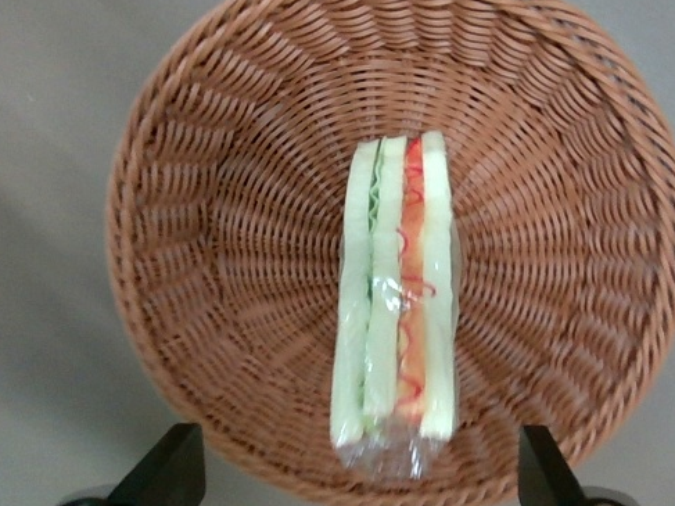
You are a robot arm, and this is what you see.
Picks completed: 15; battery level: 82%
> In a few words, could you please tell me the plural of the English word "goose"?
It is "geese".
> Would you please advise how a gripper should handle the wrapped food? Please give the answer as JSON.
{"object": "wrapped sandwich", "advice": "Grip it gently across its narrow sides and lift slowly, so the soft bread is not crushed and the clear wrap does not tear."}
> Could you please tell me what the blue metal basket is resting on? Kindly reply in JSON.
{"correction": "The basket is brown and woven, not blue metal.", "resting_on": "a plain grey surface"}
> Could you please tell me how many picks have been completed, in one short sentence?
15 picks have been completed.
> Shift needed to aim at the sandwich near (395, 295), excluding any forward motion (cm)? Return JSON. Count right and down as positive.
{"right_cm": 0.8, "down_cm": -2.6}
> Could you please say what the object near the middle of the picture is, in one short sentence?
It is a sandwich in clear plastic wrap.
